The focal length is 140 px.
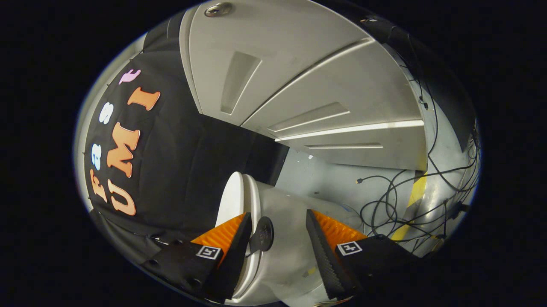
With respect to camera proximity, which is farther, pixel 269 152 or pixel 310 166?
pixel 269 152

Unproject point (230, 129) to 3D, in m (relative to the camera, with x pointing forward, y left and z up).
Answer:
(0.971, 0.346, 0.248)

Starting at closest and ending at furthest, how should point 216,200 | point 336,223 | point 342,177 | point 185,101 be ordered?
point 336,223 → point 342,177 → point 185,101 → point 216,200

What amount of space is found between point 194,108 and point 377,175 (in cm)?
107.9

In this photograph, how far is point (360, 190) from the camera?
35.1 cm

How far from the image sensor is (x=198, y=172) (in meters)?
0.932

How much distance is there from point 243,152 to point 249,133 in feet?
0.599

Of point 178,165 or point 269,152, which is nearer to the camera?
point 178,165

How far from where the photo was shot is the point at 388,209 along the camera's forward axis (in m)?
0.234

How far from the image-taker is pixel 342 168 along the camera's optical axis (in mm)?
447

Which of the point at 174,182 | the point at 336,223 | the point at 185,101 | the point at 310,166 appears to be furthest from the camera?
the point at 174,182

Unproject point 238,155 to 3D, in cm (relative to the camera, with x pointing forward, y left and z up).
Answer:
(106.2, 30.6, 3.0)

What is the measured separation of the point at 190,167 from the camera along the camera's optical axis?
0.890 m

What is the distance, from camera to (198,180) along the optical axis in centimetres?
94.5

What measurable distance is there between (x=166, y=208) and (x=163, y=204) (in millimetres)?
61

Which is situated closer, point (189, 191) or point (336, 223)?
point (336, 223)

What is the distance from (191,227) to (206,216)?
24.7cm

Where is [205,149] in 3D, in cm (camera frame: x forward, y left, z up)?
(91.7, 51.8, 8.4)

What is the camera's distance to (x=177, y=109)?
726mm

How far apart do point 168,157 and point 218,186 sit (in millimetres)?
484

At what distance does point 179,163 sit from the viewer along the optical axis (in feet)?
2.743

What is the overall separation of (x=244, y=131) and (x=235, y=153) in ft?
0.688

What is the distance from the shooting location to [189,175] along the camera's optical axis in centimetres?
90.0
